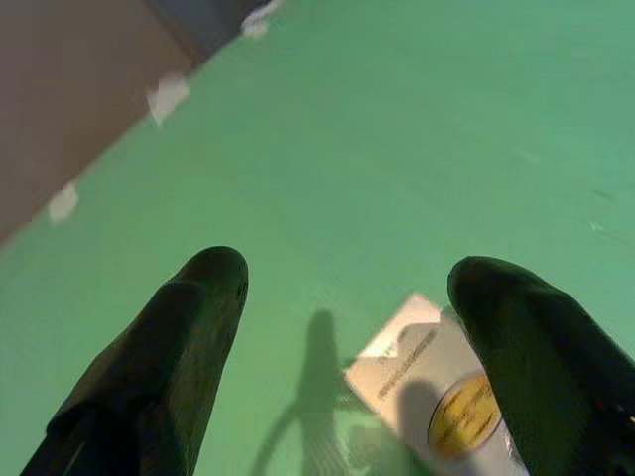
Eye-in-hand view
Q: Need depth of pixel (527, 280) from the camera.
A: About 81 mm.
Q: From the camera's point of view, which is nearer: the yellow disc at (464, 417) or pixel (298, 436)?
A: Looks like the yellow disc at (464, 417).
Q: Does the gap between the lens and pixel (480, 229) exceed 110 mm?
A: yes
